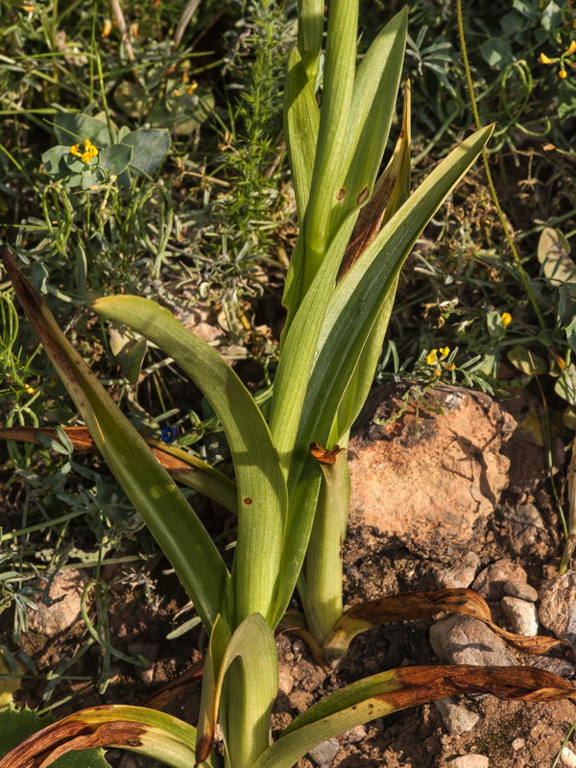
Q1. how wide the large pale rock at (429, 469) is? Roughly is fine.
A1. 7 centimetres

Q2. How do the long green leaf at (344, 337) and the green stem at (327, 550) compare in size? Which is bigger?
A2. the long green leaf

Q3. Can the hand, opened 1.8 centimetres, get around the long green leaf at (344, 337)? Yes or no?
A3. no

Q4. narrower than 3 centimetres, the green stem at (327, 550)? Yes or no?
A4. yes

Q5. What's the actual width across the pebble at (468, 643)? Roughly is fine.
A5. 2 centimetres

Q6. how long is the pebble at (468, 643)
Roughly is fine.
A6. 4 centimetres

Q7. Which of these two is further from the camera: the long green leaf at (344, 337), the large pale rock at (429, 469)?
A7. the large pale rock

